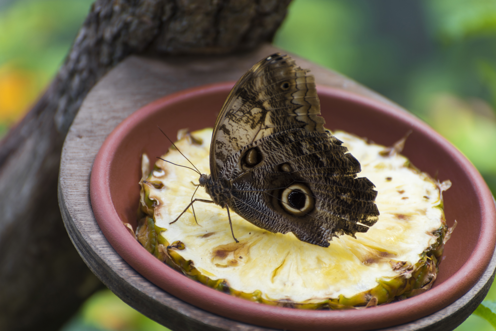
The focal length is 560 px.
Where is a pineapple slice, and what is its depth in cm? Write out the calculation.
Position in the image: (285, 255)
Endpoints: (139, 223), (441, 245)
Apparent span = √((441 - 139)² + (245 - 223)²) = 303 px
Actual span ≈ 12.0 cm
Distance from the camera = focal length × actual span / apparent span = 560 × 12.0 / 303 = 22.2 cm
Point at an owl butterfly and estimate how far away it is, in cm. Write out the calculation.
Position in the image: (284, 159)
Endpoints: (235, 84), (335, 236)
Apparent span = √((335 - 235)² + (236 - 84)²) = 182 px
Actual span ≈ 7.2 cm
Distance from the camera = focal length × actual span / apparent span = 560 × 7.2 / 182 = 22.2 cm
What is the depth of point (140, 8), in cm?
28.7
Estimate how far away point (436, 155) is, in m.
0.262
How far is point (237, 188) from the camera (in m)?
0.232
